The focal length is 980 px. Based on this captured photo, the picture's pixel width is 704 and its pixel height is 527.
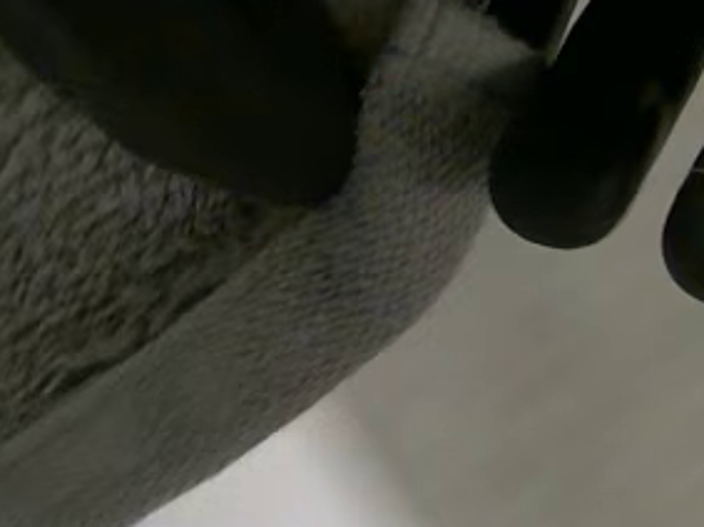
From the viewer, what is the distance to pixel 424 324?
60.4 centimetres

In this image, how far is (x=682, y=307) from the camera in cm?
54.7

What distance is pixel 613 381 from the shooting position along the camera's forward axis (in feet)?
1.86

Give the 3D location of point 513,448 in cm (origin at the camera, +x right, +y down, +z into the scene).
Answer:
(10.0, 11.4, 59.5)

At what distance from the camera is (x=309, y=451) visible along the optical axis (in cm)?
64.2

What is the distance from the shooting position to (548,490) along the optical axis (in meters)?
0.59

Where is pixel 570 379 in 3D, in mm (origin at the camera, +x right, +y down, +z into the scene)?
(131, 69, 576)

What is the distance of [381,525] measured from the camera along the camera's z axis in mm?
634

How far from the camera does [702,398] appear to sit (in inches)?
21.66

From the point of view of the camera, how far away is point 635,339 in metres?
0.56

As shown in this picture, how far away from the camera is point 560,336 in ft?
1.88
